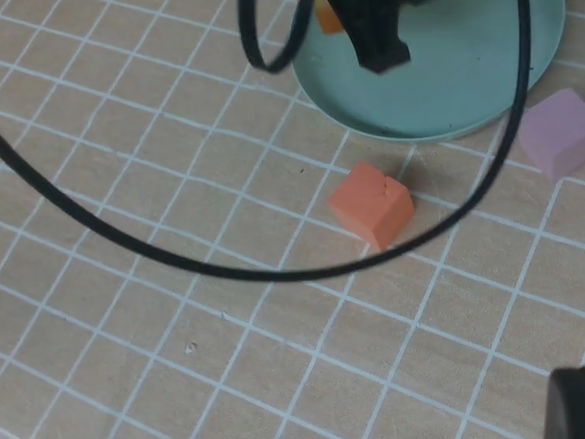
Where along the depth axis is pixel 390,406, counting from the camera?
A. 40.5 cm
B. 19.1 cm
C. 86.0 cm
A.

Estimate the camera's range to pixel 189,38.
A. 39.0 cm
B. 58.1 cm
B.

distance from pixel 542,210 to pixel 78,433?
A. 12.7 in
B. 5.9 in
A.

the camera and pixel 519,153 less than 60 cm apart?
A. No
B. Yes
B.

